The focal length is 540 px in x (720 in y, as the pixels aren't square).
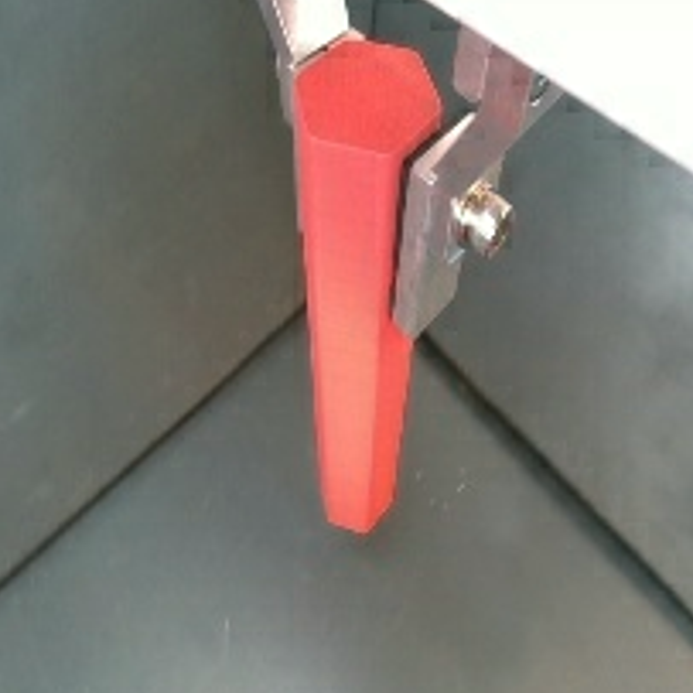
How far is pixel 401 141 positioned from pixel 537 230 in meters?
0.21

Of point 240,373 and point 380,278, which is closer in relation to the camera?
point 380,278

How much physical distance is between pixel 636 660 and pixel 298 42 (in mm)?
270

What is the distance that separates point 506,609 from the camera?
0.27 m

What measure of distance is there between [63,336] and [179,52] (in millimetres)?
132

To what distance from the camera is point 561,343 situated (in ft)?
0.97

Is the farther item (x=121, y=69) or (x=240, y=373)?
(x=240, y=373)

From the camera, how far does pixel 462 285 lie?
0.33 m

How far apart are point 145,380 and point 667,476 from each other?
0.916 ft

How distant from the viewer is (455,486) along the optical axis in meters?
0.30

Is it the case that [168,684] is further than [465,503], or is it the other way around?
[465,503]

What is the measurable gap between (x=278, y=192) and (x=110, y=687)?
223 mm

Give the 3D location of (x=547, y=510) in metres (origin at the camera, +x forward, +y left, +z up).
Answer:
(0.299, -0.113, -0.069)

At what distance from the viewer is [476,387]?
32.1cm

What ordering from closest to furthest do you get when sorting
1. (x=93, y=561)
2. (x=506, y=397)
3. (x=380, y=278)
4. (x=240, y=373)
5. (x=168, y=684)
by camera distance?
(x=380, y=278)
(x=168, y=684)
(x=93, y=561)
(x=506, y=397)
(x=240, y=373)

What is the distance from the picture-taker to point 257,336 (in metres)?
0.33

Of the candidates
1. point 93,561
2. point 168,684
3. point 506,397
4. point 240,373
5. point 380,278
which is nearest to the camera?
point 380,278

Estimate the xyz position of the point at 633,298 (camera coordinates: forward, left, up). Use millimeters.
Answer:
(280, -150, 19)

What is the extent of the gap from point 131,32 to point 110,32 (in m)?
0.01

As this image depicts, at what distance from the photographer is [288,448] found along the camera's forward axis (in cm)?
31.1

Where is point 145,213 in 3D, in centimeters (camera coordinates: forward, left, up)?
(29.1, 11.0, 5.5)

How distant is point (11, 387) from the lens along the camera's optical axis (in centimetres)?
26.3

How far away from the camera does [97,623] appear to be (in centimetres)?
26.6
